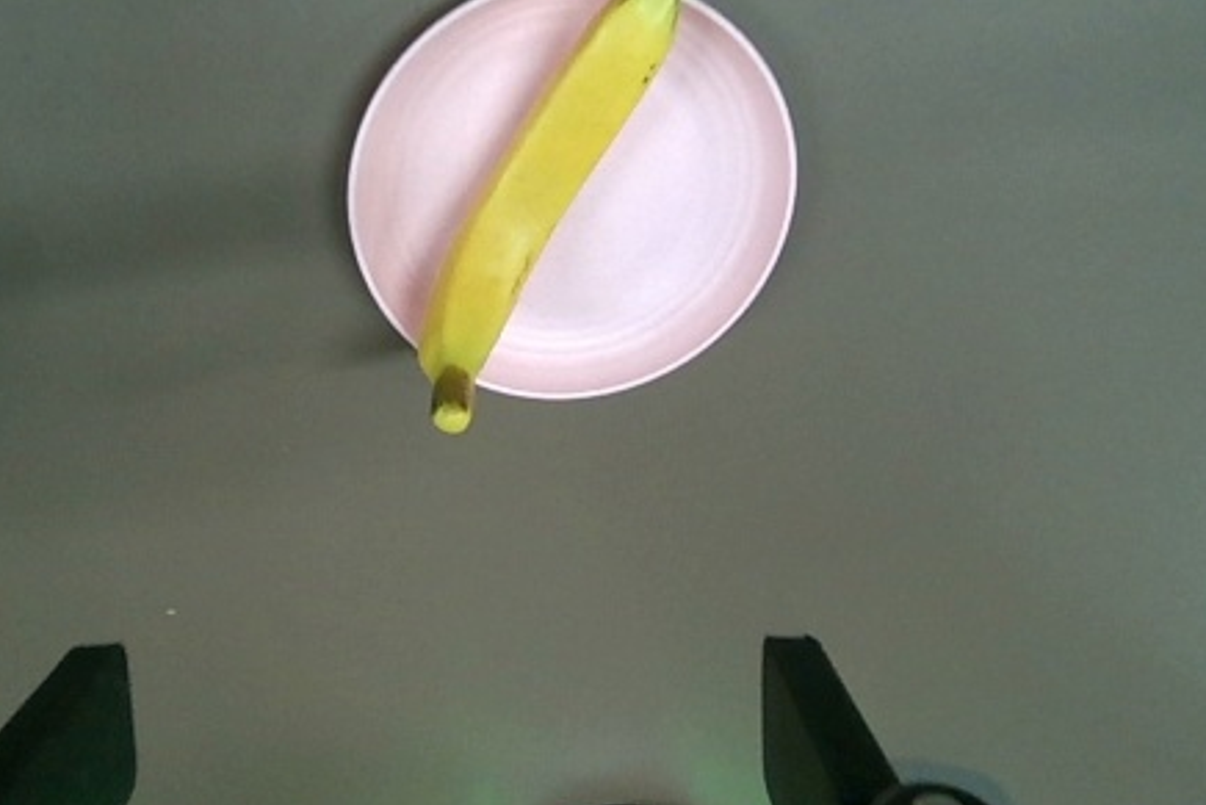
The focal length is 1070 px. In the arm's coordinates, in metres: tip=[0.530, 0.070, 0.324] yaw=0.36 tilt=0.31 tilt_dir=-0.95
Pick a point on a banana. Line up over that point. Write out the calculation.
Banana: at (596, 95)
Going straight down, the gripper lands at: (419, 104)
Offset right in the picture ~ 0.070 m
Offset up in the picture ~ 0.009 m
Picture right, in the arm's axes = (cos(yaw), sin(yaw)) = (cos(0.36), sin(0.36)) = (0.936, 0.352)
Picture up, in the arm's axes = (-sin(yaw), cos(yaw)) = (-0.352, 0.936)
Move = offset right * picture right + offset up * picture up = 0.070 * (0.936, 0.352) + 0.009 * (-0.352, 0.936) = (0.062, 0.033) m
Target = tip + move = (0.530, 0.070) + (0.062, 0.033) = (0.592, 0.103) m
Length of the move = sqrt(0.062**2 + 0.033**2) = 0.070 m
Already lined up (within 0.02 m)? 0.070 >= 0.02, so no
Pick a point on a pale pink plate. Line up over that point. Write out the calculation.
Pale pink plate: at (662, 250)
Going straight down, the gripper lands at: (419, 104)
Offset right in the picture ~ 0.109 m
Offset up in the picture ~ -0.076 m
Picture right, in the arm's axes = (cos(yaw), sin(yaw)) = (cos(0.36), sin(0.36)) = (0.936, 0.352)
Picture up, in the arm's axes = (-sin(yaw), cos(yaw)) = (-0.352, 0.936)
Move = offset right * picture right + offset up * picture up = 0.109 * (0.936, 0.352) + (-0.076) * (-0.352, 0.936) = (0.129, -0.033) m
Target = tip + move = (0.530, 0.070) + (0.129, -0.033) = (0.659, 0.037) m
Length of the move = sqrt(0.129**2 + (-0.033)**2) = 0.133 m
Already lined up (within 0.02 m)? 0.133 >= 0.02, so no
